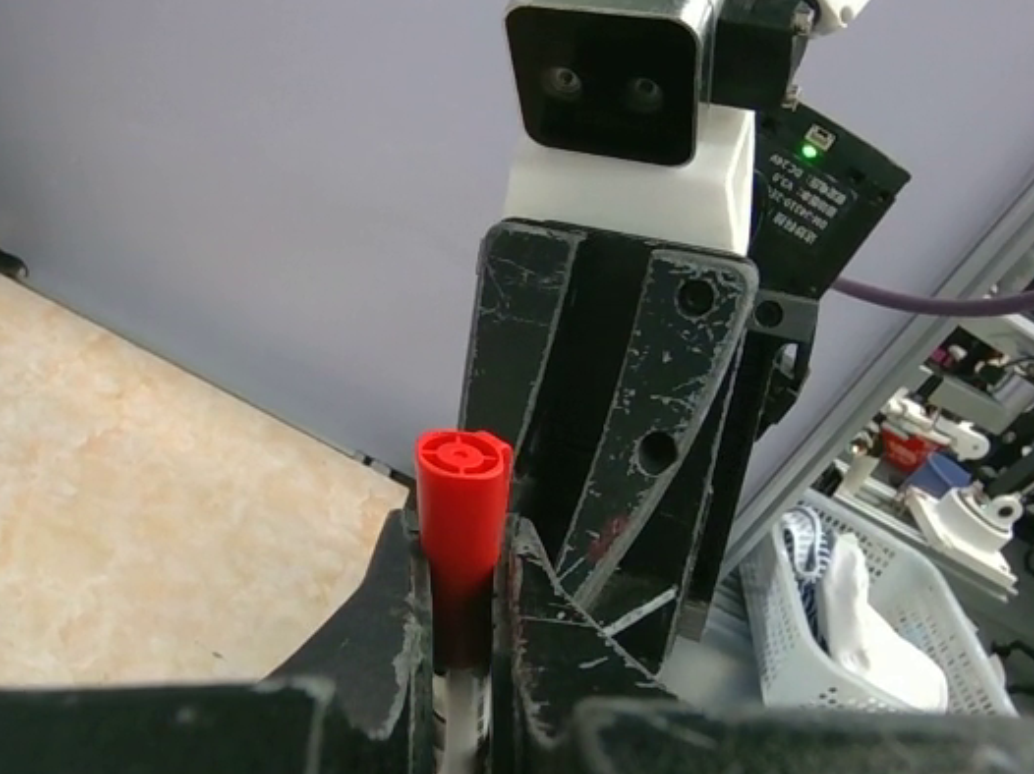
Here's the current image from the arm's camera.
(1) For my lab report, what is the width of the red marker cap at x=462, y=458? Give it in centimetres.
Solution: 1.1 centimetres
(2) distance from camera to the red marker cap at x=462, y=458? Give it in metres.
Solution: 0.113 metres
